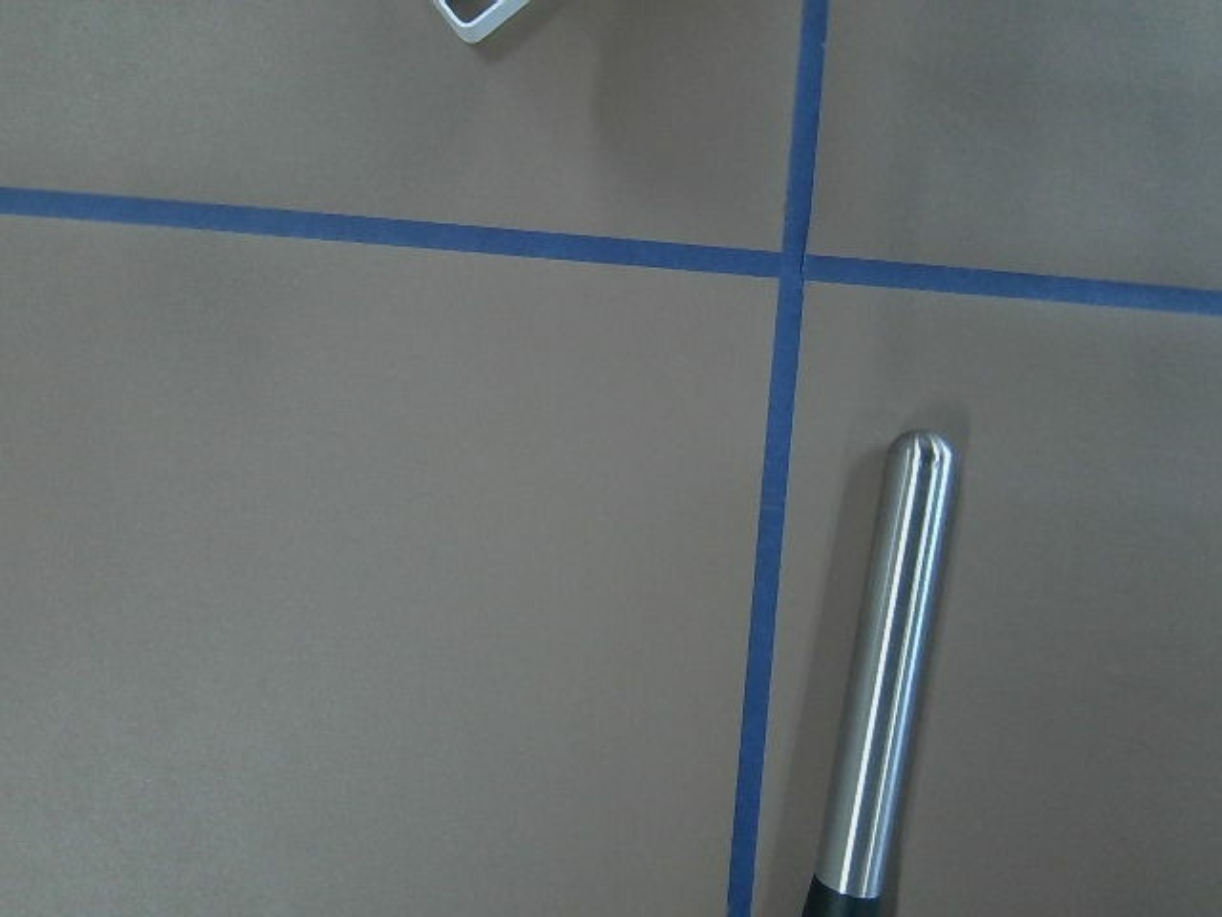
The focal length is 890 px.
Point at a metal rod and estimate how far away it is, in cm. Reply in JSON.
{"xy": [886, 640], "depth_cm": 33.9}
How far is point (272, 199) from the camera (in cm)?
33.2
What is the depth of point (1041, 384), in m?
0.344
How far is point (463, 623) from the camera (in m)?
0.341
